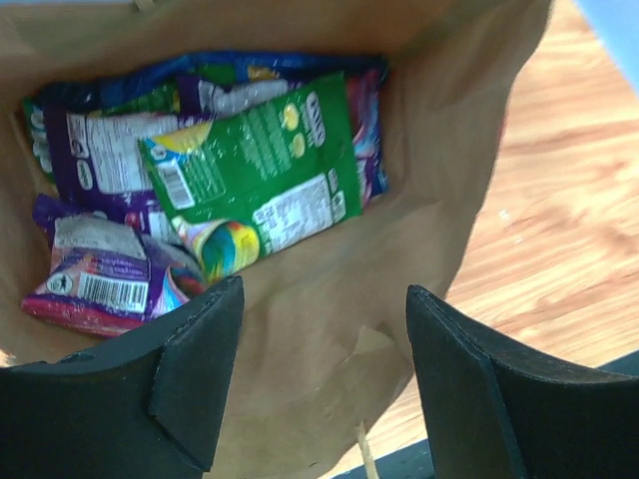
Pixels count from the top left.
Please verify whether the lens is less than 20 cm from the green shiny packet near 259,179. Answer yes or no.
no
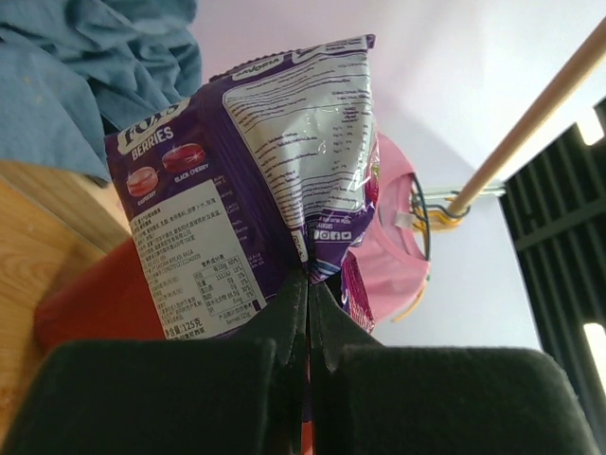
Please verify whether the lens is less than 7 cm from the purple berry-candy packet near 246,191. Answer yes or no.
no
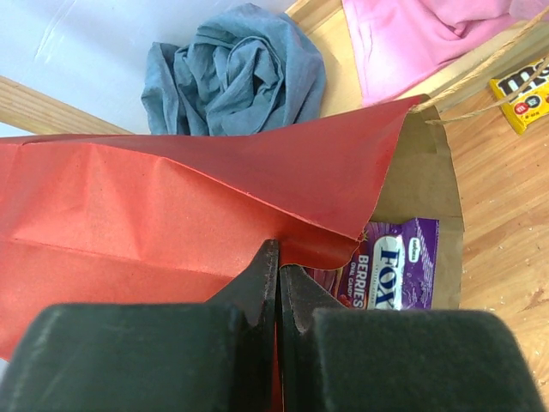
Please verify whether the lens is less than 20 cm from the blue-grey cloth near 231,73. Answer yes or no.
no
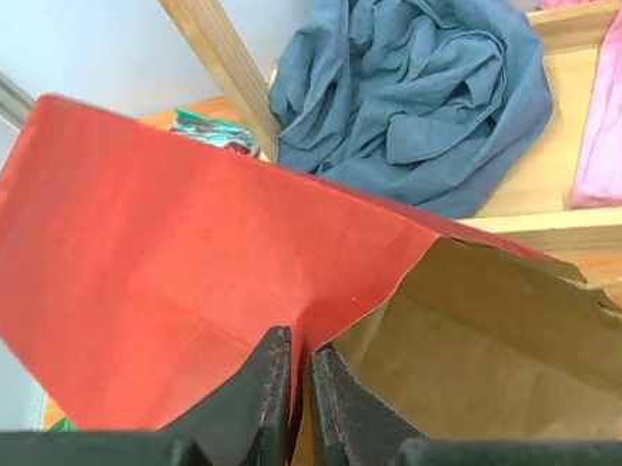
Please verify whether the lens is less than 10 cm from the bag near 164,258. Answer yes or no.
no
